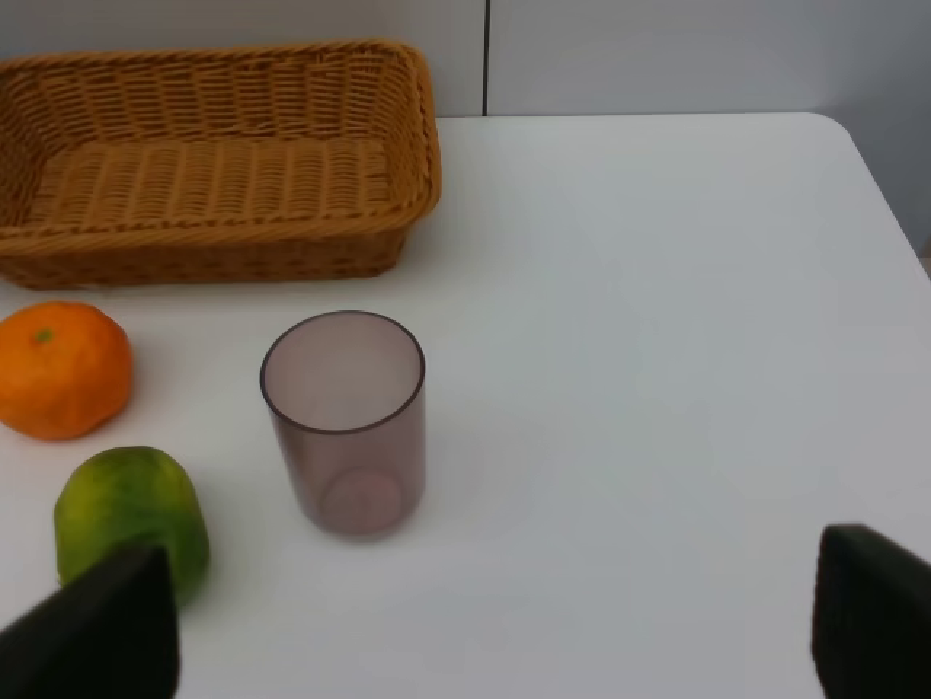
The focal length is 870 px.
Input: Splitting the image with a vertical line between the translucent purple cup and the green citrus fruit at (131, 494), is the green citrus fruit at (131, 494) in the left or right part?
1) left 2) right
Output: 1
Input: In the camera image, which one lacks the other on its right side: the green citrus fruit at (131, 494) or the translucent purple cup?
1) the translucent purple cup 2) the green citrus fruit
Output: 1
